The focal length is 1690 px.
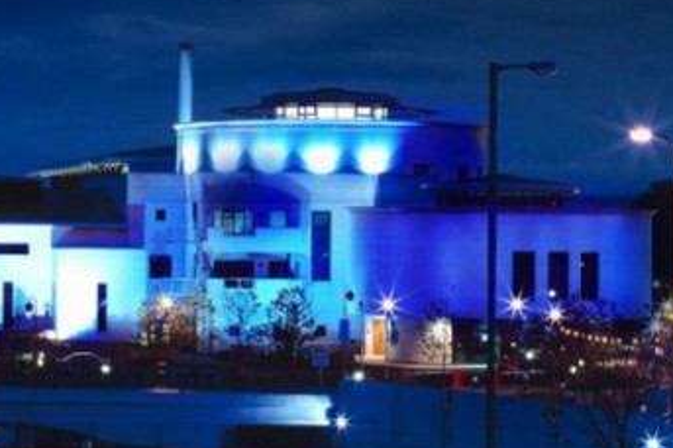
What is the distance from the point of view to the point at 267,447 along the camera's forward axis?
233ft

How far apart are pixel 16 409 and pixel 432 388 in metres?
17.0

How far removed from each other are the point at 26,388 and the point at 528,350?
2212 centimetres

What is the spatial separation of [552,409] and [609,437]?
2.20 m

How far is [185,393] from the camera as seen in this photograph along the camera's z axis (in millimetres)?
69018

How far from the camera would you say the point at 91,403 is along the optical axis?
224 ft

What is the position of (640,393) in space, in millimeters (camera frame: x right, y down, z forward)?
(9914, 5557, 55994)

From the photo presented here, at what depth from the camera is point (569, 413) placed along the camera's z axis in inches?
2317

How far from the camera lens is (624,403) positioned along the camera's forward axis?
55.1m

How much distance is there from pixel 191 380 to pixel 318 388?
5.39 metres

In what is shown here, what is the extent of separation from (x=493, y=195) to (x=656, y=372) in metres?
38.2

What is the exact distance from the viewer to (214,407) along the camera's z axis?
69030 millimetres

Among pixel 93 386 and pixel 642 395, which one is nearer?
pixel 642 395

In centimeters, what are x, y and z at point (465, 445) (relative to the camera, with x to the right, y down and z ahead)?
(468, 800, 6154)

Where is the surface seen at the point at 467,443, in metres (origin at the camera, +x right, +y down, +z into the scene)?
(4.75, 7.92, 61.48)

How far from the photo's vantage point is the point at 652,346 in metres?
62.6

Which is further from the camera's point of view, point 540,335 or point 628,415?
point 540,335

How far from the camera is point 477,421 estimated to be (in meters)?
61.1

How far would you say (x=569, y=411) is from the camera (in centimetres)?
5903

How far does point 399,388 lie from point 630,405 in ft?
40.9
